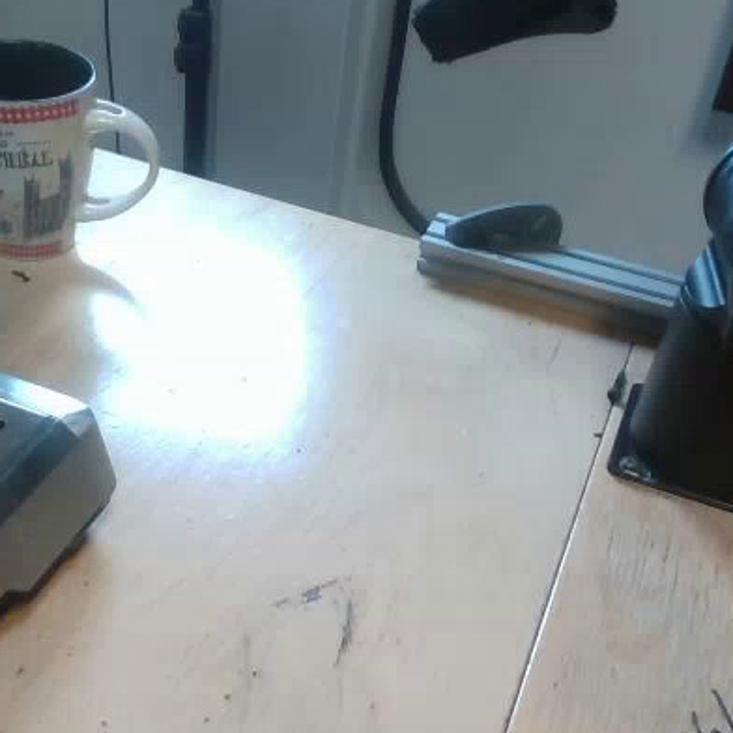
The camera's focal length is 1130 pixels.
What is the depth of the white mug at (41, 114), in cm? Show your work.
Real size ≈ 10.0 cm
Edges: (15, 42), (79, 219)
Apparent size = sqrt((79 - 15)^2 + (219 - 42)^2) = 188 px
Distance from the camera = focal length * real size / apparent size = 1130 * 10.0 / 188 = 60.1 cm
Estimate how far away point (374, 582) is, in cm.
47.7
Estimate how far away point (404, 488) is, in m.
0.53
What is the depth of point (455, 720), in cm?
42.6
